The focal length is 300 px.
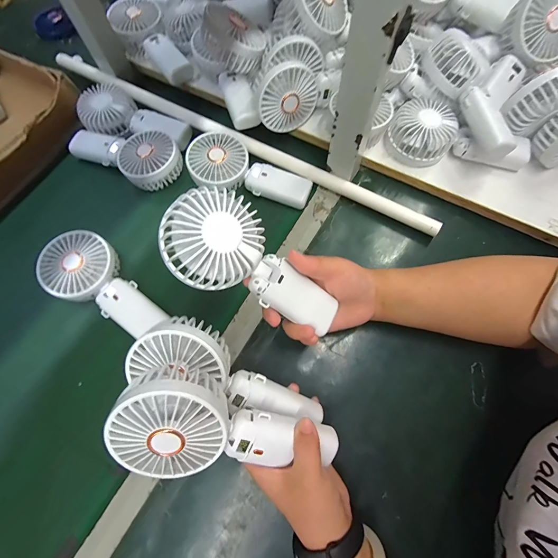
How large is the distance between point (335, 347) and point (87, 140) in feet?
1.60

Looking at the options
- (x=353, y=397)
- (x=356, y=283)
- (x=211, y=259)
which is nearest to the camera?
(x=211, y=259)

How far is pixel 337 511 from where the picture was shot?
0.818ft

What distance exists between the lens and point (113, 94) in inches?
18.45

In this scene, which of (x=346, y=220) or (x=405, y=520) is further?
(x=346, y=220)

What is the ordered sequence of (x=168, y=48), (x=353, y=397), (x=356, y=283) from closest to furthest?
1. (x=356, y=283)
2. (x=353, y=397)
3. (x=168, y=48)

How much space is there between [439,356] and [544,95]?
34.8 centimetres

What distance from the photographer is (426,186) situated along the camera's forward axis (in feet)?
1.38

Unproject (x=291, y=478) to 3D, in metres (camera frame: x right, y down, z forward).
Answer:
(0.010, 0.163, 0.243)

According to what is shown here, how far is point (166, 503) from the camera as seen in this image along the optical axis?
30.8 cm

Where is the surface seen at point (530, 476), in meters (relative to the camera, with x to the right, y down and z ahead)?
(0.191, 0.150, 0.226)

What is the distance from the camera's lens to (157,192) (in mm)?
454

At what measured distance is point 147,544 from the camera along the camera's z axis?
0.30 meters

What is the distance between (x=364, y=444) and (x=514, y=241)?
1.094 feet

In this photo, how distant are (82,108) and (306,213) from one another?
0.39m

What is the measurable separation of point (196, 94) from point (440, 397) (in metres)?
0.57

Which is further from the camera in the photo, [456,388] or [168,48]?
[168,48]

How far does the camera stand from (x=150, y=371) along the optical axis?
24.0 cm

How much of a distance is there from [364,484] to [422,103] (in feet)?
1.55

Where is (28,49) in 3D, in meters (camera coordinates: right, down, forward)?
(-0.497, -0.455, 0.592)

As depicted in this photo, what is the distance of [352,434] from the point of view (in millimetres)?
324

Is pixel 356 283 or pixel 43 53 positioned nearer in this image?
pixel 356 283

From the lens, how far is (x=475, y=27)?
1.403 feet
